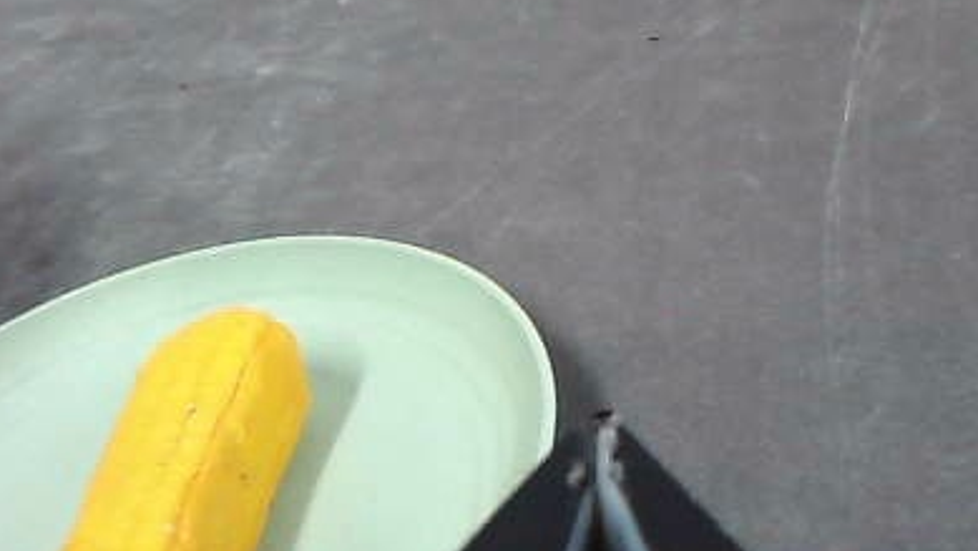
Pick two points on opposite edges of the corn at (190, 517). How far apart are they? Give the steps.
Real span ≈ 4.1 cm
Endpoints: (92, 479), (258, 543)
Span in pixels = √((258 - 92)² + (543 - 479)²) = 178 px
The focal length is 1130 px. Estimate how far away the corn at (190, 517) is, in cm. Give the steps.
Distance = focal length · real span / span in pixels = 1130 · 4.1 / 178 = 26.0 cm
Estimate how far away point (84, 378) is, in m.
0.347
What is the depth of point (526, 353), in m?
0.305
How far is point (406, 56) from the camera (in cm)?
54.0
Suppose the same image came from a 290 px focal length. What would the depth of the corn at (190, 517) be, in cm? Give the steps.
Distance = focal length · real span / span in pixels = 290 · 4.1 / 178 = 6.7 cm
